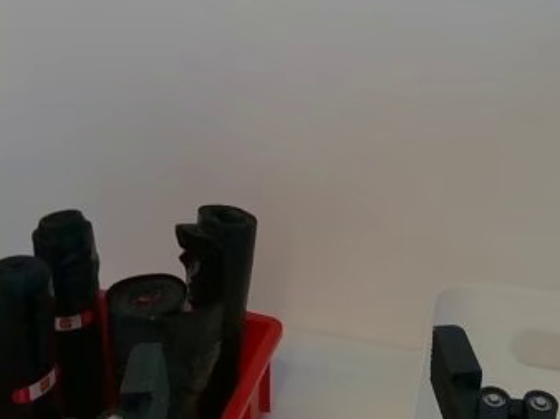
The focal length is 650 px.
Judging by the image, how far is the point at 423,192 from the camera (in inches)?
21.28

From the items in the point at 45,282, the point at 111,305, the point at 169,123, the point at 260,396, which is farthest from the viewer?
the point at 169,123

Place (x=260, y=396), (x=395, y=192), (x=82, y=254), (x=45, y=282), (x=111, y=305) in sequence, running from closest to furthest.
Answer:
(x=111, y=305)
(x=45, y=282)
(x=82, y=254)
(x=260, y=396)
(x=395, y=192)

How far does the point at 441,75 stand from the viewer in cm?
49.9

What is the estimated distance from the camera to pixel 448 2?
1.564 ft

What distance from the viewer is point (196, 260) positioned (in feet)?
1.496

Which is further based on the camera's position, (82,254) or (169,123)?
(169,123)

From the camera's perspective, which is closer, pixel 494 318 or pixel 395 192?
pixel 494 318

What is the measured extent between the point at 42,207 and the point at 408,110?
0.382 meters

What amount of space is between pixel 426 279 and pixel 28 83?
0.410 meters

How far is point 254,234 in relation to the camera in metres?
0.457

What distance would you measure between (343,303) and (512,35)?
0.277 m

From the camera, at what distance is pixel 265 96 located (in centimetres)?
55.0

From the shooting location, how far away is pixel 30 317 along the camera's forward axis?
0.379 m

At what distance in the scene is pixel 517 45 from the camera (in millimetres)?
473

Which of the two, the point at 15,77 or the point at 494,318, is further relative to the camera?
the point at 15,77

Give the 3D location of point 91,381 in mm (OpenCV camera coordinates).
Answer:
(-136, 124, 485)

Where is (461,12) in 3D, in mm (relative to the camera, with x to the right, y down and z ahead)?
(136, -148, 476)

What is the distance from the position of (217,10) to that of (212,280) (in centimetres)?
22.9

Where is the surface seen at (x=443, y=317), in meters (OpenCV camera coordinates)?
(0.115, 0.075, 0.465)

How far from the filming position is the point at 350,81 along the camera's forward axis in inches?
20.58

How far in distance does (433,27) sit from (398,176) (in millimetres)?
125

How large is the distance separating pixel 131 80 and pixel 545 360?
16.09 inches
